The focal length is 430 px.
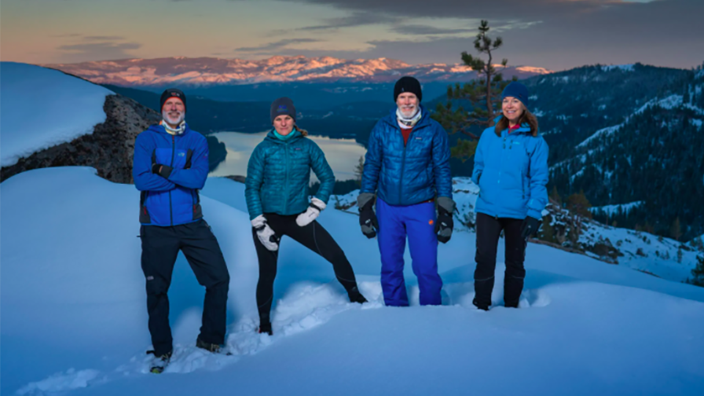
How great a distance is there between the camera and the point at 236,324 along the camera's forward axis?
4.21 m

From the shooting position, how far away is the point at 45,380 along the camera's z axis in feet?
10.3

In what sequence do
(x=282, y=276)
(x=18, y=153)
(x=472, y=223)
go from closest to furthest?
1. (x=282, y=276)
2. (x=18, y=153)
3. (x=472, y=223)

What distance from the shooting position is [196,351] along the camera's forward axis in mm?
3566

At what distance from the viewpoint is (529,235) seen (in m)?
3.82

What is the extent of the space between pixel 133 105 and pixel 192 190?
6.36m

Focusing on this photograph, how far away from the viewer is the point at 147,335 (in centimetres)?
392

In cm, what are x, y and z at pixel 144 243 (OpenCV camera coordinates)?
(-168, 37, 348)

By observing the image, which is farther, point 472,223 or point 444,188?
point 472,223

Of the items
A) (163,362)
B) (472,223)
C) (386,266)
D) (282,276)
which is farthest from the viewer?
(472,223)

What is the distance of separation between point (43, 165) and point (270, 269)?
5.44m

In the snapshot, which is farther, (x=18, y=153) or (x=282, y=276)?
(x=18, y=153)

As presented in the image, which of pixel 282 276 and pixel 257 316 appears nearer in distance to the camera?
pixel 257 316

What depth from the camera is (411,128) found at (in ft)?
12.8

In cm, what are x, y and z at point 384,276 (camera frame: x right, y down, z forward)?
(32, 78, 423)

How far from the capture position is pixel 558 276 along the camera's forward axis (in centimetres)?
578

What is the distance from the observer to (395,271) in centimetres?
418

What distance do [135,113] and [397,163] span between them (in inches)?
267

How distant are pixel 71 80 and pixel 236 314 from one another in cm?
732

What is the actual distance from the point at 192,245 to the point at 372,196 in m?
1.69

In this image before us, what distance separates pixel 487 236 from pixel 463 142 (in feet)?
56.2

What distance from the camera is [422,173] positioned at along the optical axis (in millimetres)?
3922

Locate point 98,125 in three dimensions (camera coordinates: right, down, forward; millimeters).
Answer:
(-4651, -1334, 7891)
